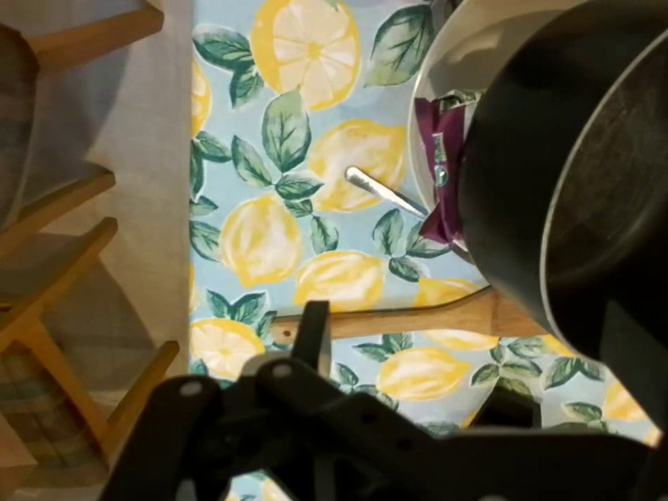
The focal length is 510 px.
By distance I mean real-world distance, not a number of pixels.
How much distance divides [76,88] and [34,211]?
1.136 ft

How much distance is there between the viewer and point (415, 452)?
81mm

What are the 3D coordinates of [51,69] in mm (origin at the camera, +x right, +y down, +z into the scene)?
(-406, -262, 775)

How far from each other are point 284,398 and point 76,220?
1448 millimetres

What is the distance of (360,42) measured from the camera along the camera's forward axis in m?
0.336

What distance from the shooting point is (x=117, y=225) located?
1.396m

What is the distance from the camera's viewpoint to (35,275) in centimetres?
143.1

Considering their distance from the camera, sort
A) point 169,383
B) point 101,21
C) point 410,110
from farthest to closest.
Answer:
point 101,21 → point 410,110 → point 169,383

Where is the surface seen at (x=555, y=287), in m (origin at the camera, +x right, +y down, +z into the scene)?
(0.151, 0.025, 0.337)

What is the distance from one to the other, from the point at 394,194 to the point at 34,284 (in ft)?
4.020

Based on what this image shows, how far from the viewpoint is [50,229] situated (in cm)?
140.2

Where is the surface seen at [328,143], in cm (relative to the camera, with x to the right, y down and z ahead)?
(-0.3, -7.8, 37.3)

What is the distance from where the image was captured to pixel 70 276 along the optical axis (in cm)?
120.3

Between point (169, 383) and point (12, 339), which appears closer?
point (169, 383)

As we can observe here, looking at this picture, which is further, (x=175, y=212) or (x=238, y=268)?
(x=175, y=212)

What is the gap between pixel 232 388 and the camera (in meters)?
0.118

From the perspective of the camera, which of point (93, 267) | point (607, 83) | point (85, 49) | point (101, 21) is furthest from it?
point (93, 267)

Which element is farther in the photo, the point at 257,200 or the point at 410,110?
the point at 257,200

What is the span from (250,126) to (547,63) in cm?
21.9

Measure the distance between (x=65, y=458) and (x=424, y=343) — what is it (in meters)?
1.022

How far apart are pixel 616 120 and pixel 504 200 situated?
13.3cm

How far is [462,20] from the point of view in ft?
0.981

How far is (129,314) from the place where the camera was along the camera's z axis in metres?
1.554
